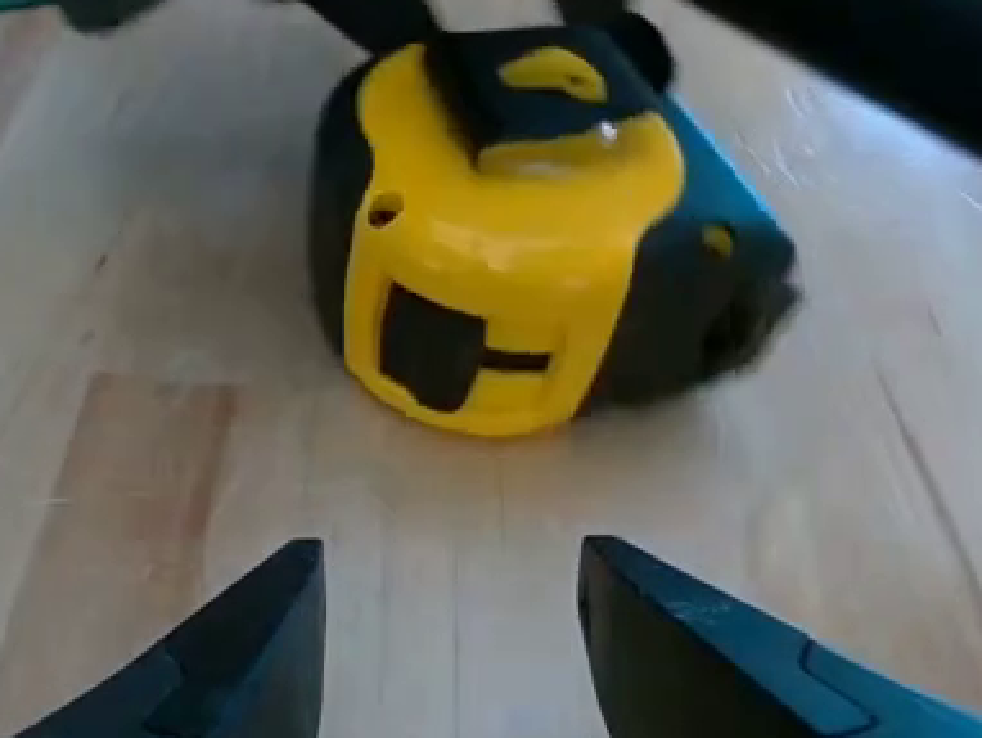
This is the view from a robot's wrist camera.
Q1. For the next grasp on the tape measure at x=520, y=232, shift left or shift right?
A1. right

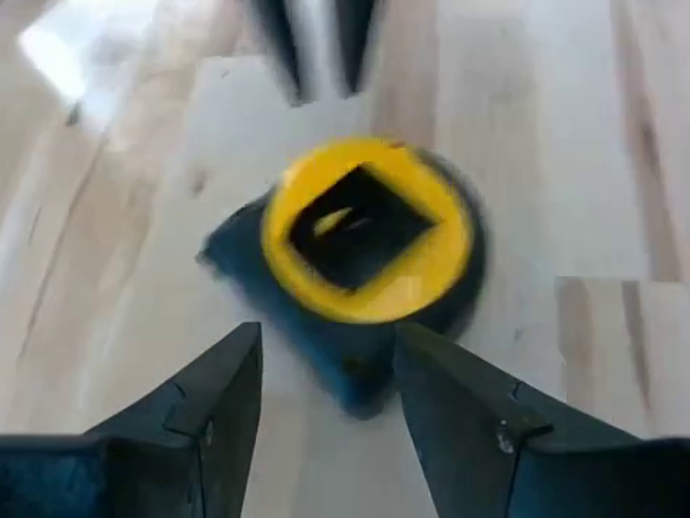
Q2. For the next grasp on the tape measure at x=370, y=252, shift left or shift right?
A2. right

